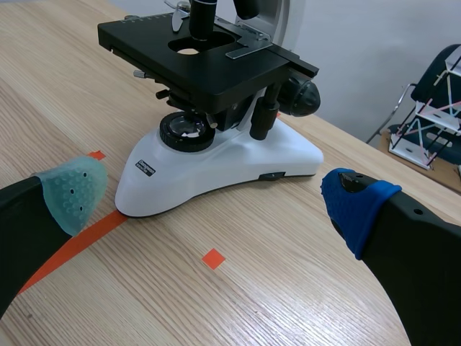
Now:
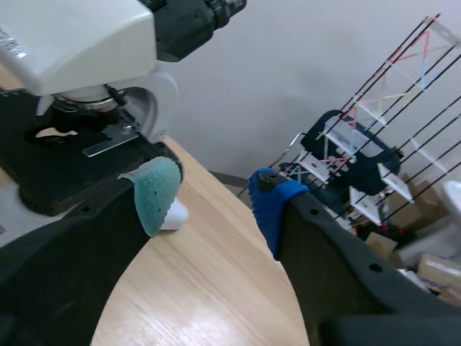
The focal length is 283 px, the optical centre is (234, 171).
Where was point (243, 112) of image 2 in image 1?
[334, 80]
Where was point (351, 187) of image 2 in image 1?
out of view
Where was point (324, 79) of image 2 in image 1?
[430, 15]
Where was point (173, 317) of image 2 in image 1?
[336, 264]
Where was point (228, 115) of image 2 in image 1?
[319, 87]
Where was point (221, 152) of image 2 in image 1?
hidden
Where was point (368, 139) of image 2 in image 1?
out of view
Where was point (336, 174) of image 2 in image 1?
out of view
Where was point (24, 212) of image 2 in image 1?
[170, 151]
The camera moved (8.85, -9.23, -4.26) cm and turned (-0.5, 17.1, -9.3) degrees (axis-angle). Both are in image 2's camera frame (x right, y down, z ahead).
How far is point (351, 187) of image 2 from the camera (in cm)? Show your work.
Match in image 1: out of view, so can't triangulate
Estimated depth: about 131.5 cm
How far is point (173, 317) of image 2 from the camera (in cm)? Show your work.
Match in image 1: (336, 264)
Lens distortion: small
Without the rotation = (336, 264) rotated by (0.5, -17.1, 9.3) degrees = (233, 264)
Disparity in x = 233 - 173 = 60 px
Pixels from centre = 233 - 234 = -1 px
Depth = (focal length * move right - pixels from centre * move ahead) / disparity = (283 * 8.85 - (-1) * (-4.26)) / 60 = (2504.55 - 4.26) / 60 = 2500.29 / 60 = 41.7 cm
